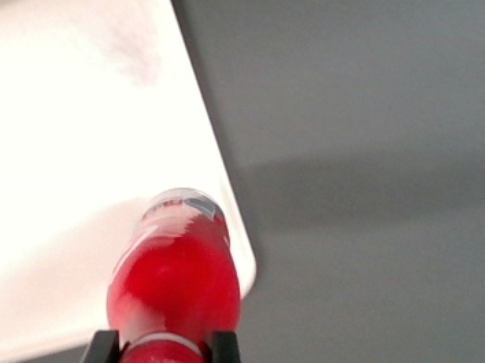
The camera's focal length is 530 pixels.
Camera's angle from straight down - 13°
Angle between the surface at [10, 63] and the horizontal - 1°
